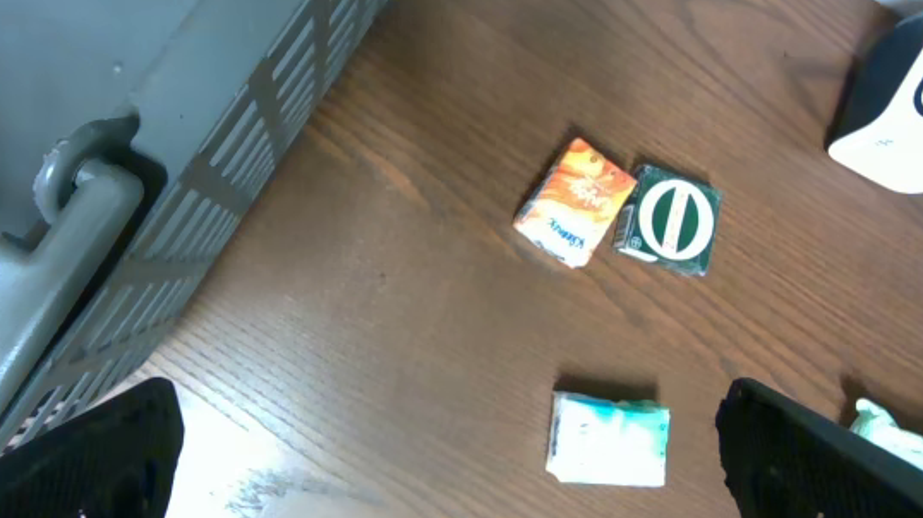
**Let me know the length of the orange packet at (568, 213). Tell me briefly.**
The physical length of the orange packet at (568, 213) comes to roughly 7.6 cm.

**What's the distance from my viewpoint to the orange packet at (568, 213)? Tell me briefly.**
From the viewpoint of this photo, the orange packet at (568, 213) is 36.9 cm away.

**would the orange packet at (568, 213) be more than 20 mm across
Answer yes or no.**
yes

